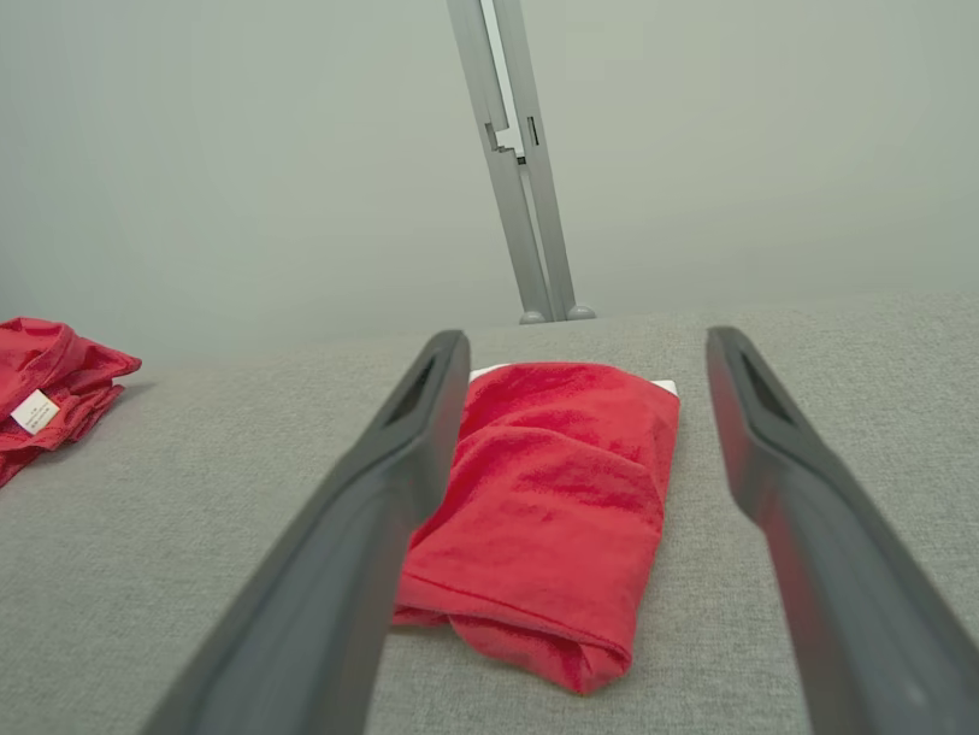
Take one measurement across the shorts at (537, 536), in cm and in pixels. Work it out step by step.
True size ≈ 14.4 cm
Opposite edges: (506, 661), (581, 362)
Size in pixels = sqrt((581 - 506)^2 + (661 - 362)^2) = 308 px
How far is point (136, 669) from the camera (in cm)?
26.1
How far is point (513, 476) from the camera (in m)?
0.255
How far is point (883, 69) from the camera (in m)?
0.642
